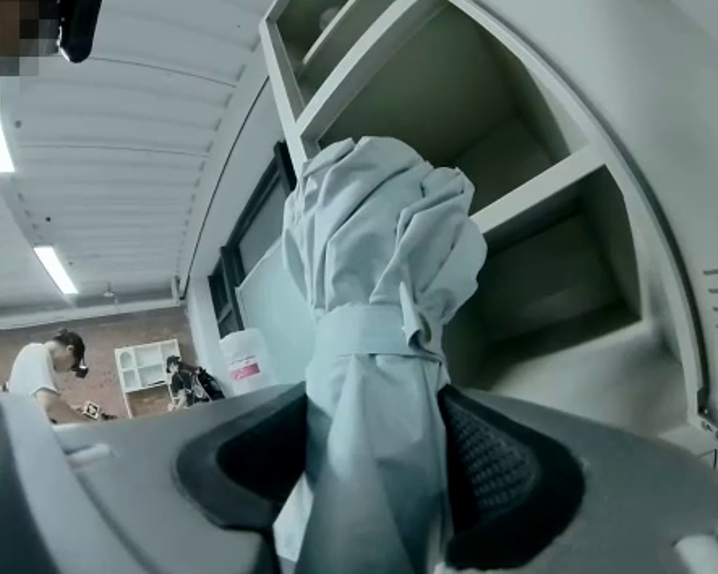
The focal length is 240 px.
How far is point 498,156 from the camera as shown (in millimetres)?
456

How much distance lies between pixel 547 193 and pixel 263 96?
176.5 centimetres

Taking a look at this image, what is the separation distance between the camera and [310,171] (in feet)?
0.35

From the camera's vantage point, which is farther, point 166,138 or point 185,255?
point 185,255

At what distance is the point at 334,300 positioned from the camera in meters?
0.10

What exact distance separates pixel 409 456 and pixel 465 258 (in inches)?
3.22

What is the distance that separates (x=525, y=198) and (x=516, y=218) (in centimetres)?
2.5

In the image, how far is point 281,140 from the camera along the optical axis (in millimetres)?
1660

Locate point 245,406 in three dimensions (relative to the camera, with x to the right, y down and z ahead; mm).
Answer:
(-37, 39, 73)

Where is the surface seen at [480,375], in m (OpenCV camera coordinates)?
(0.215, 0.161, 0.398)

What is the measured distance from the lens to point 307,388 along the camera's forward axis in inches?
3.72

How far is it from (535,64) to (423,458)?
23.8 cm

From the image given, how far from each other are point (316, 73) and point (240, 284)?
8.779 feet

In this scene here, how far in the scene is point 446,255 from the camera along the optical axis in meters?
0.10

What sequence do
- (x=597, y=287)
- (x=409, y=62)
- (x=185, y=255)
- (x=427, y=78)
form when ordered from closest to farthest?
(x=409, y=62), (x=427, y=78), (x=597, y=287), (x=185, y=255)

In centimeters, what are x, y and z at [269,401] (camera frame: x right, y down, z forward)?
(-3.1, 4.0, 7.9)

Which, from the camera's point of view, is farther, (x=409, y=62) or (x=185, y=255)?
(x=185, y=255)

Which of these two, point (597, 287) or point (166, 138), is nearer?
point (597, 287)

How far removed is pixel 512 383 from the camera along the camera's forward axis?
31.3 centimetres

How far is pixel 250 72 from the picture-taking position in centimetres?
122.3

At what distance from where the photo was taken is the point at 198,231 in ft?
7.89

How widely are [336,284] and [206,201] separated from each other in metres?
2.60

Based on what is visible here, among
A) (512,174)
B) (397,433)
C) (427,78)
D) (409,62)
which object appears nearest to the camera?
(397,433)
